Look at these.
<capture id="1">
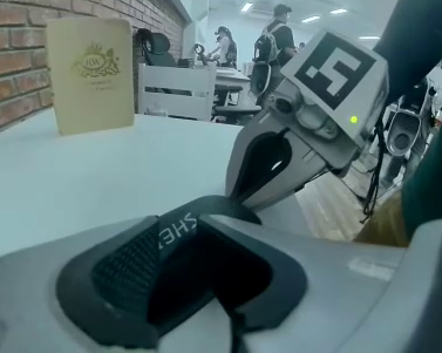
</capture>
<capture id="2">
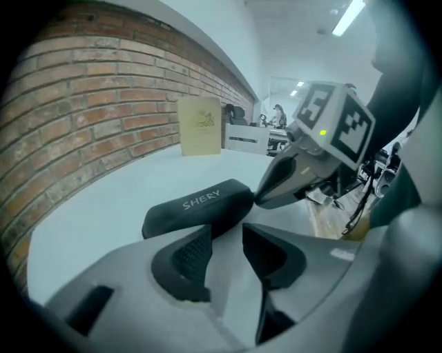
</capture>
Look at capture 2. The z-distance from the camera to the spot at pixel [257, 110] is 236.3 cm.
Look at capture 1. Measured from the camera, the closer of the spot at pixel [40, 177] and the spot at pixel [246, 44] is the spot at pixel [40, 177].
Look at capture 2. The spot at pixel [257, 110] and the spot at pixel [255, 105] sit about 15.3 cm from each other.
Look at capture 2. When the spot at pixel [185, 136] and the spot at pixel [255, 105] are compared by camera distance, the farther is the spot at pixel [255, 105].
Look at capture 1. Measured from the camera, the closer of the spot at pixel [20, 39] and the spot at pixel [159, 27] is the spot at pixel [20, 39].
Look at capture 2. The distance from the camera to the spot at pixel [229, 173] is 29.7 cm.
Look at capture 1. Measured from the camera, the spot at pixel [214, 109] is 87.8 cm away.
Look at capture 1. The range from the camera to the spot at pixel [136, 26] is 70.7 cm.
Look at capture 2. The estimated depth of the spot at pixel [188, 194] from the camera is 22.0 cm.
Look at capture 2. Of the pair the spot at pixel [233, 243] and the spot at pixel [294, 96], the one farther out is the spot at pixel [294, 96].
